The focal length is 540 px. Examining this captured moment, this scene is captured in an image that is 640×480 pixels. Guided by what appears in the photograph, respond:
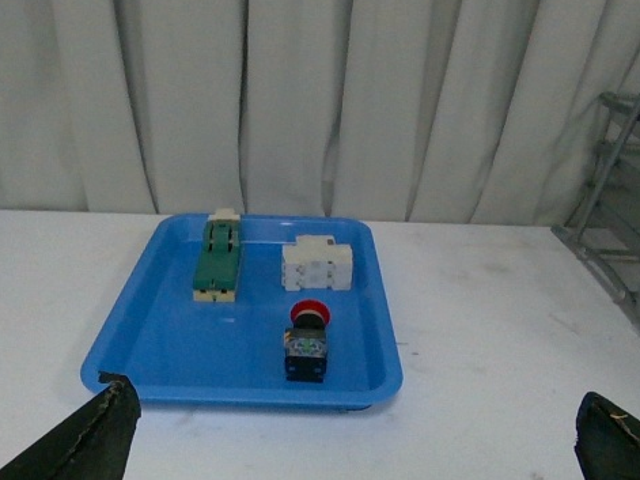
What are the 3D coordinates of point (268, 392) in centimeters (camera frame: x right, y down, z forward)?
(-4.1, 12.0, 42.0)

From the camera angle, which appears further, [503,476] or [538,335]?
[538,335]

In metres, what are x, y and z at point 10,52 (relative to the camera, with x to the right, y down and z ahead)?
(-0.364, -0.221, 0.633)

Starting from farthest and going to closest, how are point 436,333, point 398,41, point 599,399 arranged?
point 398,41
point 436,333
point 599,399

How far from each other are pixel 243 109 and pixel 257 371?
1.109 ft

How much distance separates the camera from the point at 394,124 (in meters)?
0.68

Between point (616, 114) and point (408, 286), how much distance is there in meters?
0.32

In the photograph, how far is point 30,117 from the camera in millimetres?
679

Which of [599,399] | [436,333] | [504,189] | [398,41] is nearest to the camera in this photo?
[599,399]

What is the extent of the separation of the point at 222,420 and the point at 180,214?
33.6cm

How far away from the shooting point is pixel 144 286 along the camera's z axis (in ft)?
1.81

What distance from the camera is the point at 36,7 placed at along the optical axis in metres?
0.61

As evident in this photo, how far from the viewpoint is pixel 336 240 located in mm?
681

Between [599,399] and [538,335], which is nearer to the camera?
[599,399]

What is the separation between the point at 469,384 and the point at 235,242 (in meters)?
0.29

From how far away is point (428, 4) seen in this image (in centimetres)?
60.9

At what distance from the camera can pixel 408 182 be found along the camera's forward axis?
0.72 metres

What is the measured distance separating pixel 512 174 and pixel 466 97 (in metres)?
0.12

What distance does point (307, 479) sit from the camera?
1.259 ft

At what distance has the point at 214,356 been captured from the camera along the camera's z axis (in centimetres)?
49.4

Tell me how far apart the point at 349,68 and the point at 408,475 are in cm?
44.5

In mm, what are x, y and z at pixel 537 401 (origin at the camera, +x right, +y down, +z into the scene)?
(188, 140, 468)

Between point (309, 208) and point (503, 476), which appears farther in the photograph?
point (309, 208)
